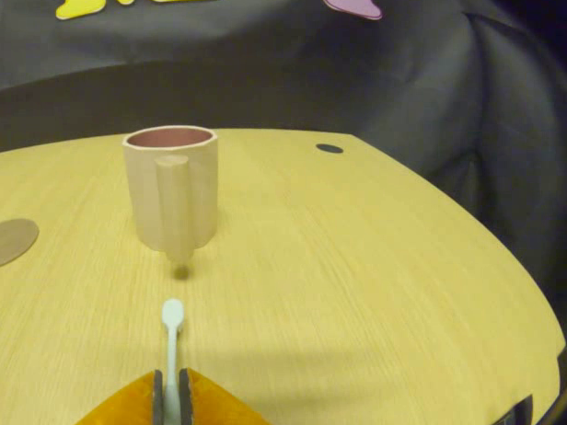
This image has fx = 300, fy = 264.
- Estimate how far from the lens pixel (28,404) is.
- 3.4 in
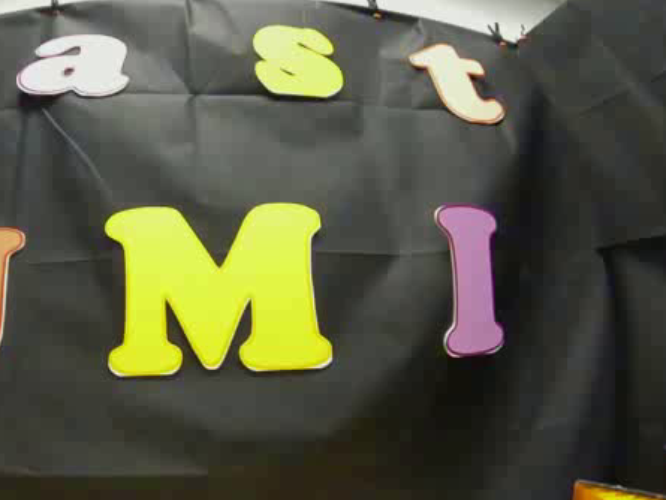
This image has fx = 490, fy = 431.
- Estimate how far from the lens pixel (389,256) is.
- 31.8 in
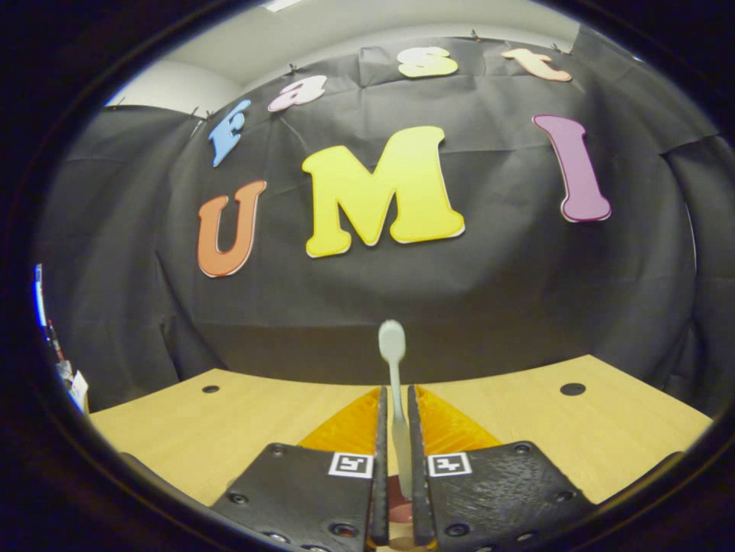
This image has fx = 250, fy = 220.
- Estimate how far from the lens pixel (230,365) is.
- 25.7 in
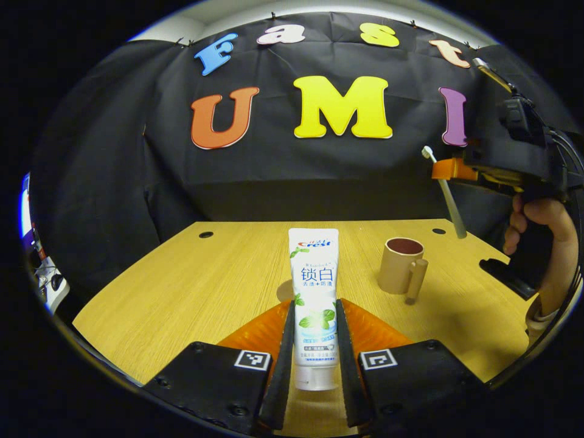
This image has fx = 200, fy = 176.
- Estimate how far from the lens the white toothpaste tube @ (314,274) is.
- 4.8 in
